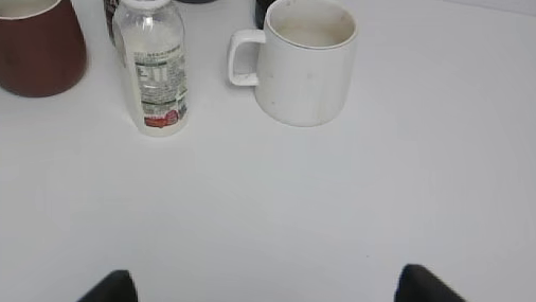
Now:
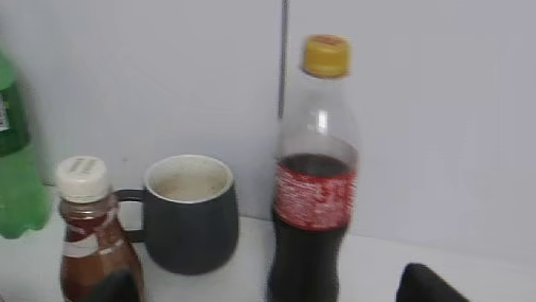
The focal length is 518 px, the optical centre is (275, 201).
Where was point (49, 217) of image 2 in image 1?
out of view
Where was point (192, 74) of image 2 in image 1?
out of view
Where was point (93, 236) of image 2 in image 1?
out of view
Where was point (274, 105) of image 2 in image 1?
out of view
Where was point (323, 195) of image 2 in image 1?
out of view
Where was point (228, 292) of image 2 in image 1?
[225, 15]
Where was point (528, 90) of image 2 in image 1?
out of view
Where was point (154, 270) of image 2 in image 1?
out of view
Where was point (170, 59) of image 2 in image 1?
out of view
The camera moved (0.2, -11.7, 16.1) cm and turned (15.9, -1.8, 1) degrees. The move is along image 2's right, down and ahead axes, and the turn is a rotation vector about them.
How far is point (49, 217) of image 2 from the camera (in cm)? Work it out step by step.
Match in image 1: out of view, so can't triangulate
Depth by eye ≈ 52.6 cm
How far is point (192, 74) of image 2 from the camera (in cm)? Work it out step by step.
Match in image 1: out of view, so can't triangulate
Depth by eye ≈ 47.6 cm
